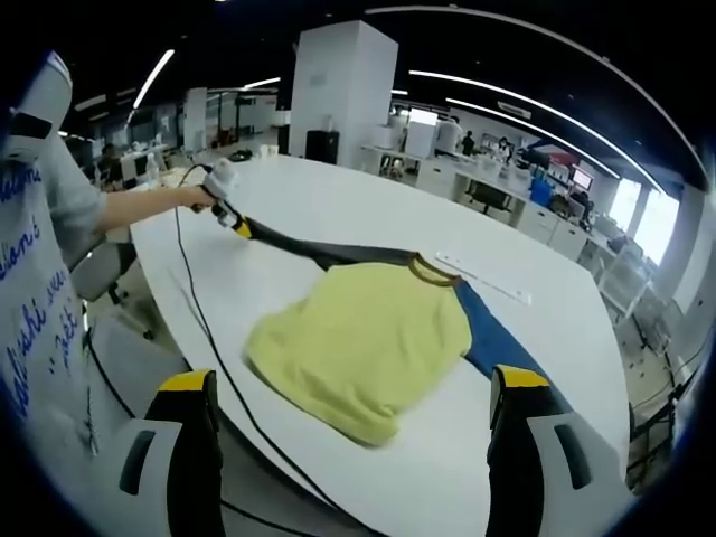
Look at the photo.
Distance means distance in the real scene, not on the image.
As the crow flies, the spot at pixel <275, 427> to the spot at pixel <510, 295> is 0.579 meters.
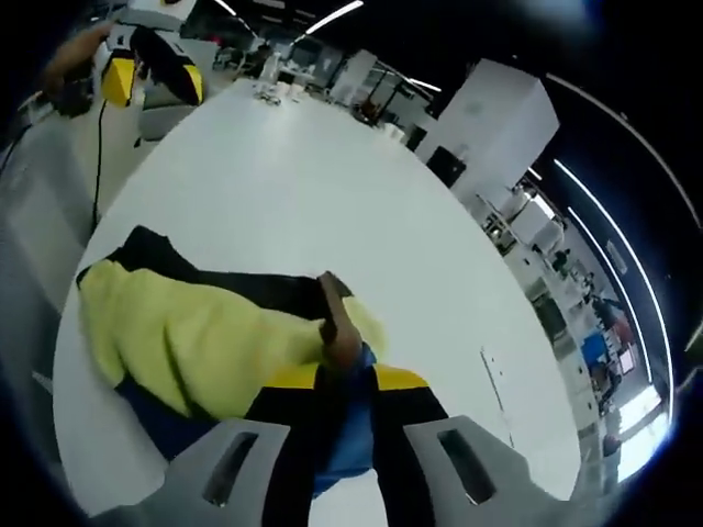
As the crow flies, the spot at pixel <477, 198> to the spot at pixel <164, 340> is 3.165 meters.
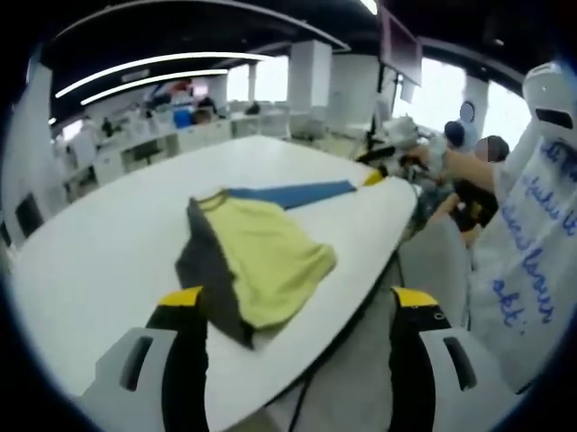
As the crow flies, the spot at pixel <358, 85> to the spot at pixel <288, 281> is 5.114 meters.
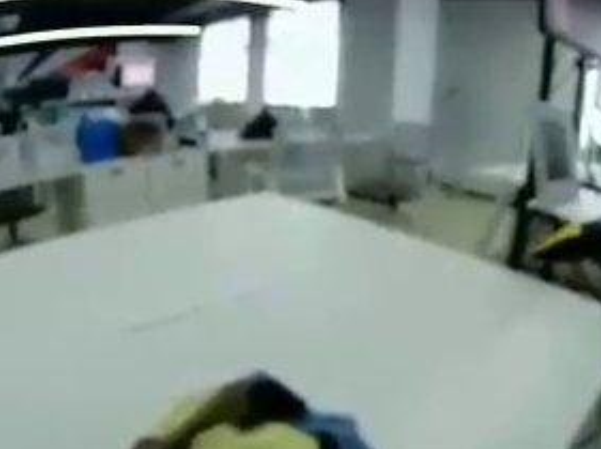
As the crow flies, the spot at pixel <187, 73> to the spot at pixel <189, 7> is 1.158 meters.
